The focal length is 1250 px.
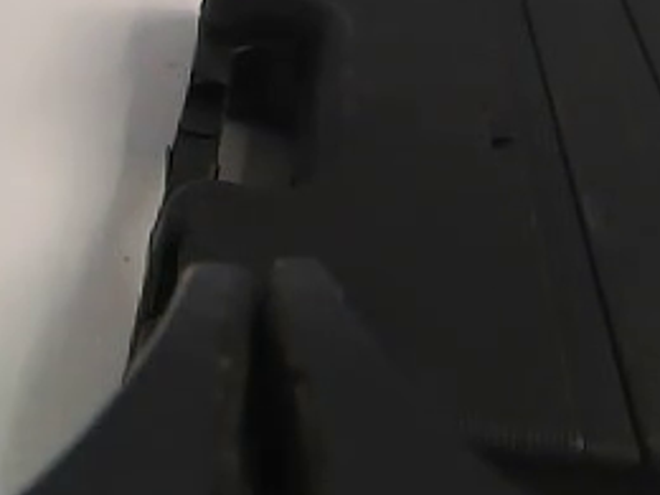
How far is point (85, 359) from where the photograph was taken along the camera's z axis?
0.361m

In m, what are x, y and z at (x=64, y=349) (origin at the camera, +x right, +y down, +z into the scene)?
(-0.076, 0.029, 0.362)

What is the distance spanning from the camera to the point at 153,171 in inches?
16.89

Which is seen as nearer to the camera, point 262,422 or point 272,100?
point 262,422

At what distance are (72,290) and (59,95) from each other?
0.336ft

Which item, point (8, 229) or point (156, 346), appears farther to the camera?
point (8, 229)

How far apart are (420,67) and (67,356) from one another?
0.136 metres

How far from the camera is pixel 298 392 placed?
0.093 metres

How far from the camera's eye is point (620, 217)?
13.32 inches

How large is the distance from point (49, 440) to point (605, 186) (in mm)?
164

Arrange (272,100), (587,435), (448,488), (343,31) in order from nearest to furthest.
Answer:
(448,488) < (587,435) < (343,31) < (272,100)

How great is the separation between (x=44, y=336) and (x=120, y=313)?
0.024 m

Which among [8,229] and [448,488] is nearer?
[448,488]

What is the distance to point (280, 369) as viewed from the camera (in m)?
0.098

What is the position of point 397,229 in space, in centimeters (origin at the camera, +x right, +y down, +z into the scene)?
(1.7, -0.5, 31.6)

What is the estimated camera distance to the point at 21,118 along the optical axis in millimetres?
438

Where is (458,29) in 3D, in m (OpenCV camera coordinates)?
(0.042, -0.071, 0.405)

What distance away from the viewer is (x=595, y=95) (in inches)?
15.18

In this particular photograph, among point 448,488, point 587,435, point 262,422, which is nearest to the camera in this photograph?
point 448,488

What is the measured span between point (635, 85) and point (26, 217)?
0.198 metres

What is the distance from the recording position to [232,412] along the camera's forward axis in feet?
0.294

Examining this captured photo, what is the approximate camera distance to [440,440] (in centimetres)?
8.7

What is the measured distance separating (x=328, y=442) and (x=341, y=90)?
0.285 m
